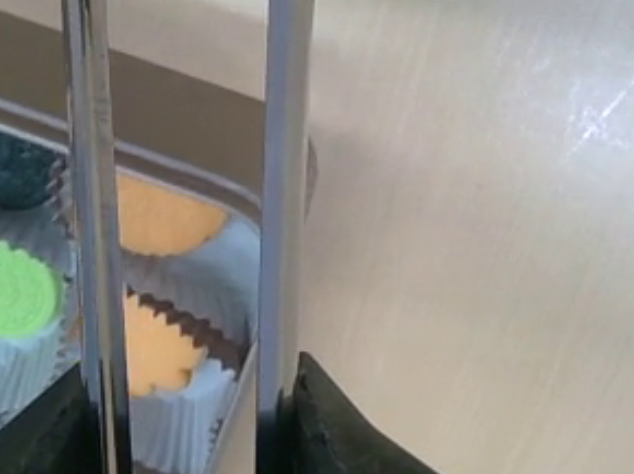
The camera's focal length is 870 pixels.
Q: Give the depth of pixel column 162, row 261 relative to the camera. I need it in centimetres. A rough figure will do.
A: 26 cm.
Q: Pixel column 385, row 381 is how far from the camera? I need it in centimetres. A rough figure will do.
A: 29 cm.
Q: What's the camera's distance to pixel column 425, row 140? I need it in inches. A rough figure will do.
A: 10 in.
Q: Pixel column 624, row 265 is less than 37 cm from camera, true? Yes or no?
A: Yes.
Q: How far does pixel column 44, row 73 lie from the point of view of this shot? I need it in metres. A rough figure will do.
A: 0.22 m.
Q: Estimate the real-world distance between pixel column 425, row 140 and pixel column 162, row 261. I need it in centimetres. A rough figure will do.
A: 8 cm.
